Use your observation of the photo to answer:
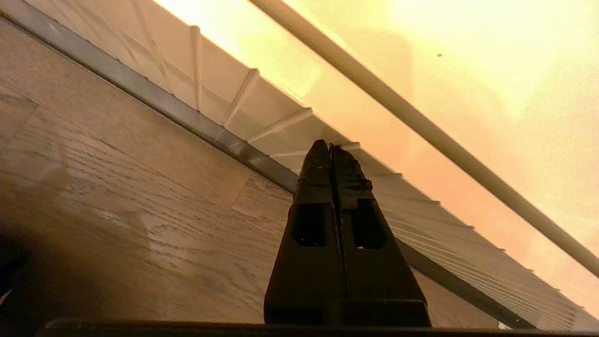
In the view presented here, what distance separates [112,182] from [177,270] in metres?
0.172

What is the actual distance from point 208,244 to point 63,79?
13.23 inches

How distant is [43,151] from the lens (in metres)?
0.442

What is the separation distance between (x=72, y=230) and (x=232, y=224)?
0.234 m

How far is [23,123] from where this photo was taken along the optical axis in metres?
0.438

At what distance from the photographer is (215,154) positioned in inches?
19.97

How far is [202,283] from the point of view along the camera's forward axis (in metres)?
0.497

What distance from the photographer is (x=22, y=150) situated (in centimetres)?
43.4

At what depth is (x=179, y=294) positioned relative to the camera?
48.6 centimetres

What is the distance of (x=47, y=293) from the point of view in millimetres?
432

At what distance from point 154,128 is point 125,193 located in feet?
0.364

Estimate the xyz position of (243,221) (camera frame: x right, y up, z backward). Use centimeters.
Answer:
(-9.8, -8.9, -51.8)

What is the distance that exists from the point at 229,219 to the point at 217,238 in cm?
3.7

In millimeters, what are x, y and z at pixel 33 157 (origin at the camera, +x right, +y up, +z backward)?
(-392, 19, -438)

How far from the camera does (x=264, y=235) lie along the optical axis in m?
0.528

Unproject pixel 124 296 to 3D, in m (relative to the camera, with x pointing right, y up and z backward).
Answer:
(-0.273, -0.196, -0.463)

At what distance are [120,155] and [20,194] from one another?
139mm

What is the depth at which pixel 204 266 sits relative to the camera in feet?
1.636
